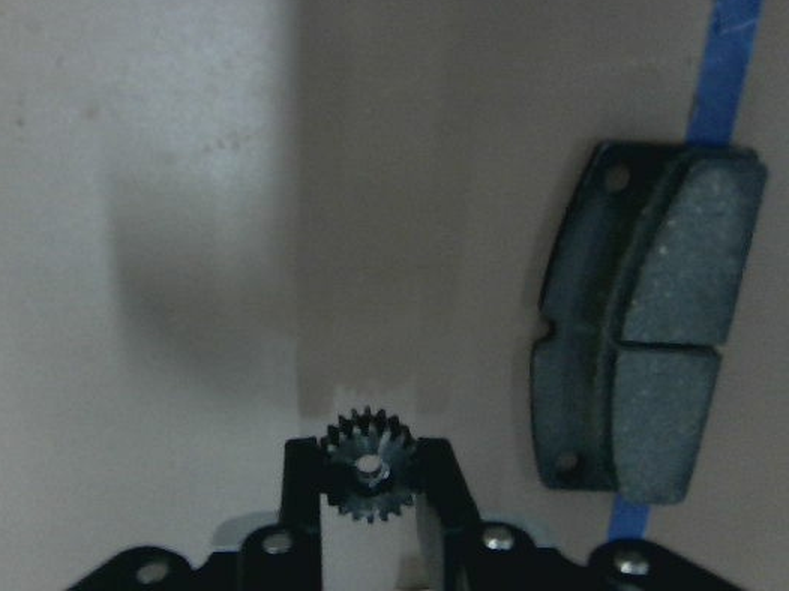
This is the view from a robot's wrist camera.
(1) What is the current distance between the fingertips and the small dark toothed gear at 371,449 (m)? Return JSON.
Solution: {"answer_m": 0.015}
